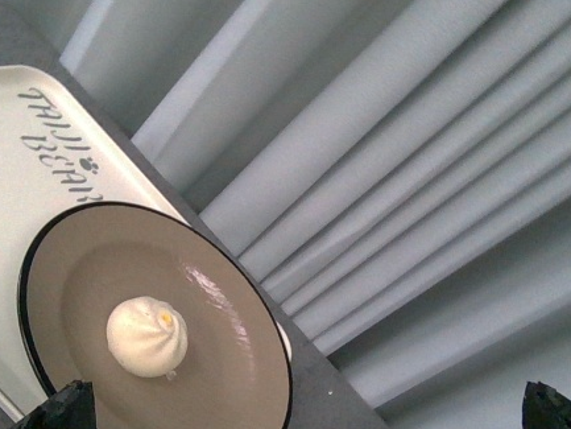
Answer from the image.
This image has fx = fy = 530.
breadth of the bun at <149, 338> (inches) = 2.0
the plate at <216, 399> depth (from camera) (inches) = 14.6
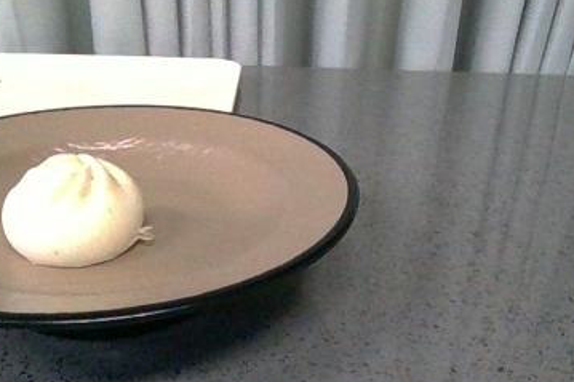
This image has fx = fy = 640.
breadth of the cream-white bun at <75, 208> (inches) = 2.3
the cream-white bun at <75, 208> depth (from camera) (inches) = 9.8
